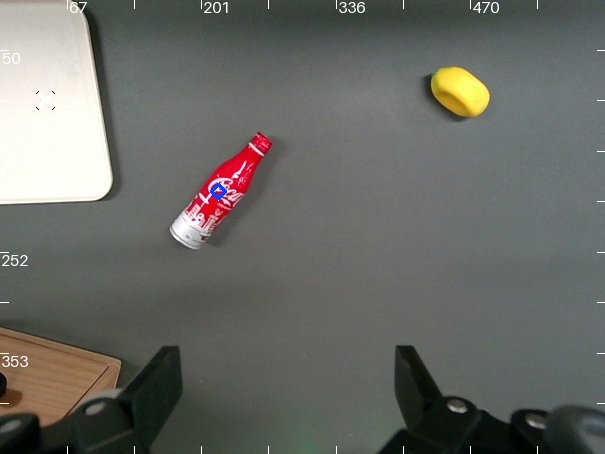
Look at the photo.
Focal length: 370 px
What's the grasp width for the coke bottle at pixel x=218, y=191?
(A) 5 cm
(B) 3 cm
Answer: A
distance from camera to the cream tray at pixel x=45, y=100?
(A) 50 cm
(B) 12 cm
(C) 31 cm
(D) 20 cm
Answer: A
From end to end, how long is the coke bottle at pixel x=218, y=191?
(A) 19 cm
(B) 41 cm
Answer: A
